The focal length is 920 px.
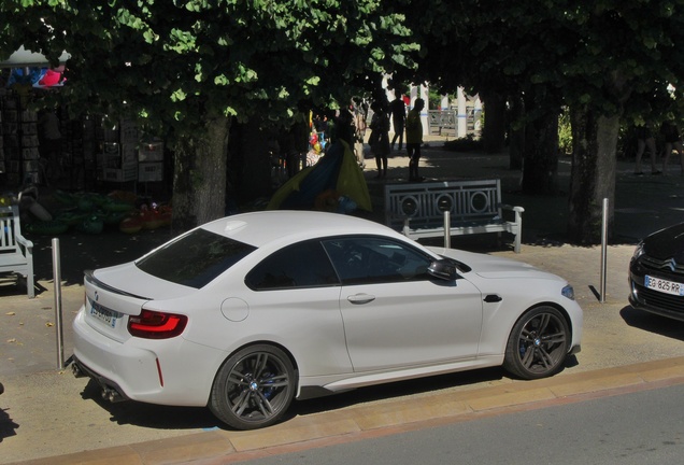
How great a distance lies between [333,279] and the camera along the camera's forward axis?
7.04 meters

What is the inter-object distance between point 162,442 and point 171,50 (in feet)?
14.8

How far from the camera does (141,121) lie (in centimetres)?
995

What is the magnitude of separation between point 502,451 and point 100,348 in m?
2.96

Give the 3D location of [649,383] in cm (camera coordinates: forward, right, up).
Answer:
(806, 269, -132)

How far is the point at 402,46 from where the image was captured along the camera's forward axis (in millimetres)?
10844

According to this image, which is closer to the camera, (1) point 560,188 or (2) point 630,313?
(2) point 630,313

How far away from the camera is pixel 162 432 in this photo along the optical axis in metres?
6.73

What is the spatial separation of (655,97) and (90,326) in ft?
30.2

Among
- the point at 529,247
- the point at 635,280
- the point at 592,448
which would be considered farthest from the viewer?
the point at 529,247

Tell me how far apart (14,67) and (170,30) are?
492cm

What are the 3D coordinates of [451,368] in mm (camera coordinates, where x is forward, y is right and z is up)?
(7523, 892, -1112)

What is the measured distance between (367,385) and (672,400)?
8.40 ft

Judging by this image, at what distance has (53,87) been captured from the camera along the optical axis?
17625mm

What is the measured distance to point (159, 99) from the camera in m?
9.85

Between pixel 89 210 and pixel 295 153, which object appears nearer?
pixel 89 210

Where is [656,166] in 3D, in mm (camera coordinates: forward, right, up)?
(24891, 8507, 1789)

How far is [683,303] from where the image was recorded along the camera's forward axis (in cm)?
916

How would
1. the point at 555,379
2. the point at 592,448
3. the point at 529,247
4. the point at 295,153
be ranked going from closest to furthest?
the point at 592,448 < the point at 555,379 < the point at 529,247 < the point at 295,153

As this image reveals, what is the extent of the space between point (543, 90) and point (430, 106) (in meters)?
39.7

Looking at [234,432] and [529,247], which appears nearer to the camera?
[234,432]

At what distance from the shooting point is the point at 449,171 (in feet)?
80.1

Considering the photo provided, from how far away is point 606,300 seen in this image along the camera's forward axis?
11.0m
